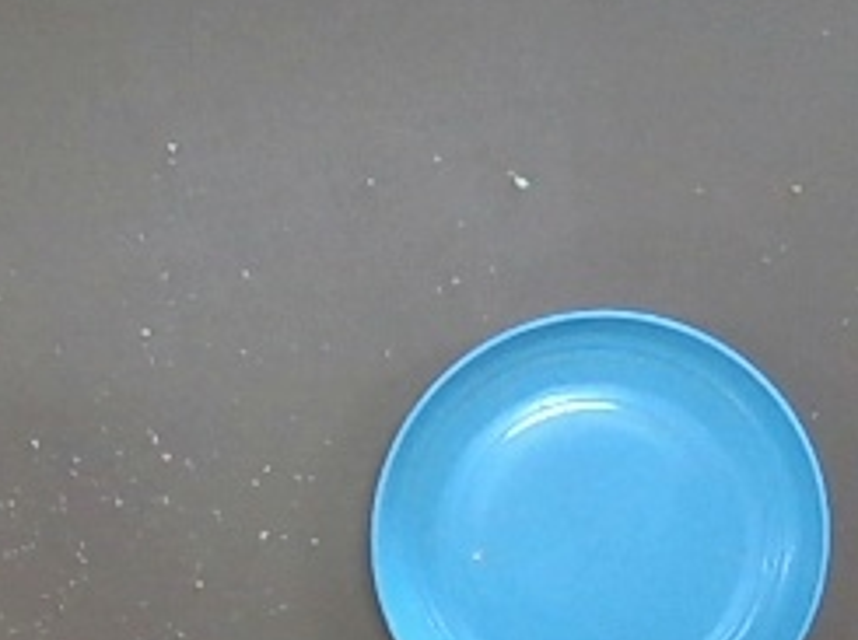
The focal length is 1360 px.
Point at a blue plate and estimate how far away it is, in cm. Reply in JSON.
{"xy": [604, 526], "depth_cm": 60.2}
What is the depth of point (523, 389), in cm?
59.6
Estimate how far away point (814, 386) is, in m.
0.606
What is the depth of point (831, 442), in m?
0.608
